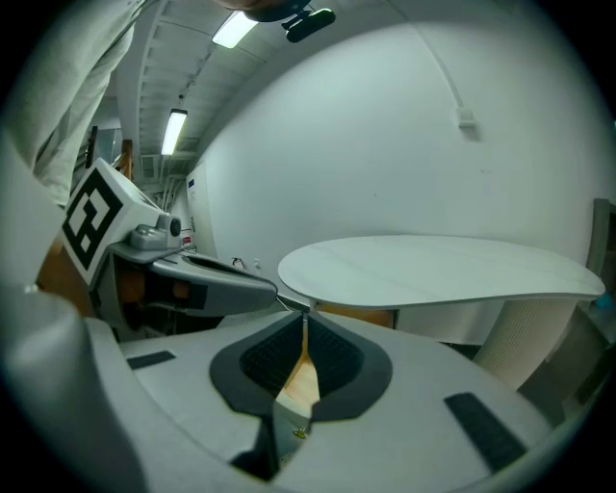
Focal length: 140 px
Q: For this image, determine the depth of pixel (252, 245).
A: about 60.7 inches
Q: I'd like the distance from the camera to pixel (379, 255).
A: about 17.8 inches
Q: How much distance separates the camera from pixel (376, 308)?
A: about 8.9 inches
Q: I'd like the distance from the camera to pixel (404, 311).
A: about 13.3 inches
